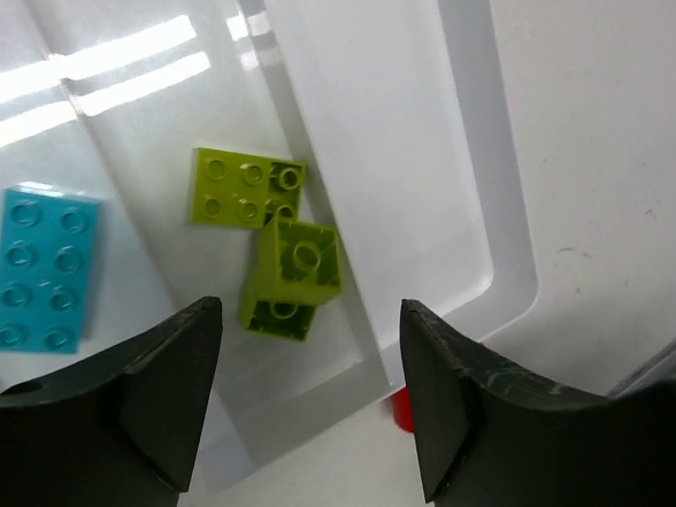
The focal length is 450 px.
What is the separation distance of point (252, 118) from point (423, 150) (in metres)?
0.096

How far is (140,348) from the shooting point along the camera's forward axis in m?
0.097

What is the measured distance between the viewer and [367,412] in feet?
0.895

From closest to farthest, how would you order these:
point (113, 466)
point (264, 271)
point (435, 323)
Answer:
point (113, 466) → point (435, 323) → point (264, 271)

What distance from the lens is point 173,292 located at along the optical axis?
208mm

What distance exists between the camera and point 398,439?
28.8cm

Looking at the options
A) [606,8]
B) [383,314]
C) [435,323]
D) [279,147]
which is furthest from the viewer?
[606,8]

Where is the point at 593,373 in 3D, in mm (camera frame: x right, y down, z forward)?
(201, 94, 357)

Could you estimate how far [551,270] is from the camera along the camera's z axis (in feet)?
1.023

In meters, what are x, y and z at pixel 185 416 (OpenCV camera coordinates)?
(-0.039, 0.042, 0.114)

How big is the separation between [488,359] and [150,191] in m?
0.160

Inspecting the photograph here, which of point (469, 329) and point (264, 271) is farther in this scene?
point (469, 329)

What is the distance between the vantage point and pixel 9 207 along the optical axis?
157 mm

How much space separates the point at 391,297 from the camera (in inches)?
10.25

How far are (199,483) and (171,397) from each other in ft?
0.542

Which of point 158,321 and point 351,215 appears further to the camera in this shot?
point 351,215

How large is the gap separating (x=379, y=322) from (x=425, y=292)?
0.034 meters

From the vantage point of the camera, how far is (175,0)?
18.3 cm

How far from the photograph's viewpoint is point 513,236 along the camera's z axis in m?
0.262

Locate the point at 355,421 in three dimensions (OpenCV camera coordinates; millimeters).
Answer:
(11, 101, 271)

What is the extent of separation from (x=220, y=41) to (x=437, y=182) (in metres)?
0.134

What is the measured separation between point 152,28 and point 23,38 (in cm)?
4.7
